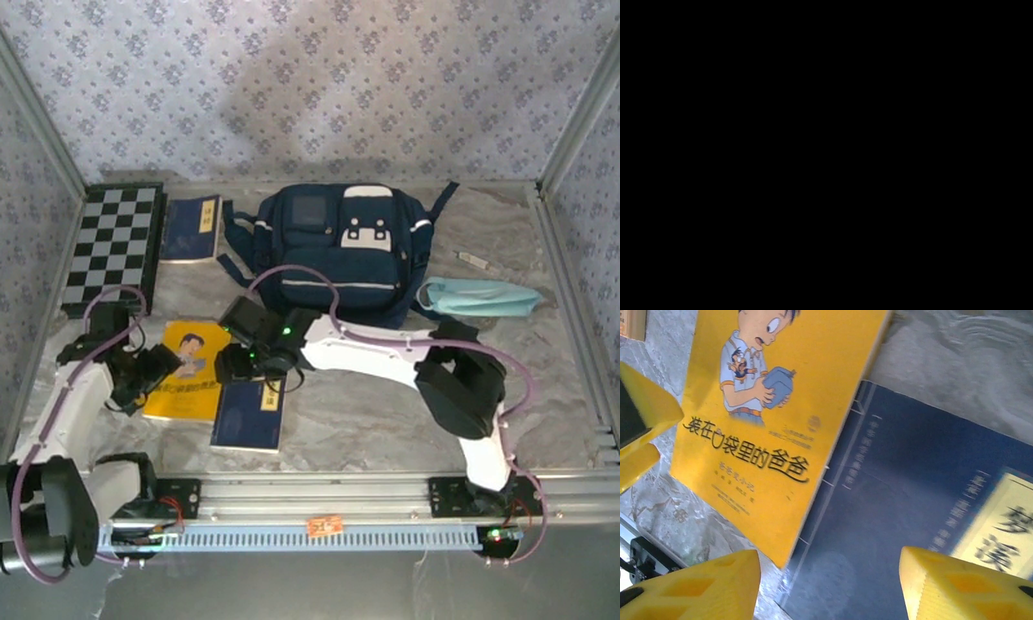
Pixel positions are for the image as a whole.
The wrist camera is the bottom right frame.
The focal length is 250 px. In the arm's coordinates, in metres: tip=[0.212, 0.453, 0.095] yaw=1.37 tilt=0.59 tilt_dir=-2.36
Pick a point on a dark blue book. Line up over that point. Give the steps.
Dark blue book: at (904, 505)
Going straight down, the gripper lands at: (885, 508)
Gap right in the image ≈ 0.011 m
Gap up in the image ≈ 0.004 m
Image right, in the arm's axes = (cos(yaw), sin(yaw)) = (cos(1.37), sin(1.37)) = (0.199, 0.980)
Image up, in the arm's axes = (-sin(yaw), cos(yaw)) = (-0.980, 0.199)
Move = gap right · image right + gap up · image up = 0.011 · (0.199, 0.980) + 0.004 · (-0.980, 0.199) = (-0.002, 0.012) m
Goal = tip + move = (0.212, 0.453) + (-0.002, 0.012) = (0.210, 0.465) m
Length of the move = √((-0.002)² + 0.012²) = 0.012 m
Lined up before moving (within 0.02 m)? 0.012 < 0.02, so yes
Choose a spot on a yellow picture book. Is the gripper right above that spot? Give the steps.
Yellow picture book: at (775, 395)
Going straight down, the gripper lands at: (885, 508)
Gap right in the image ≈ -0.070 m
Gap up in the image ≈ 0.074 m
Image right, in the arm's axes = (cos(yaw), sin(yaw)) = (cos(1.37), sin(1.37)) = (0.199, 0.980)
Image up, in the arm's axes = (-sin(yaw), cos(yaw)) = (-0.980, 0.199)
Move = gap right · image right + gap up · image up = -0.070 · (0.199, 0.980) + 0.074 · (-0.980, 0.199) = (-0.086, -0.054) m
Goal = tip + move = (0.212, 0.453) + (-0.086, -0.054) = (0.126, 0.399) m
Length of the move = √((-0.086)² + (-0.054)²) = 0.102 m
Lined up (within 0.02 m)? 0.102 ≥ 0.02, so no
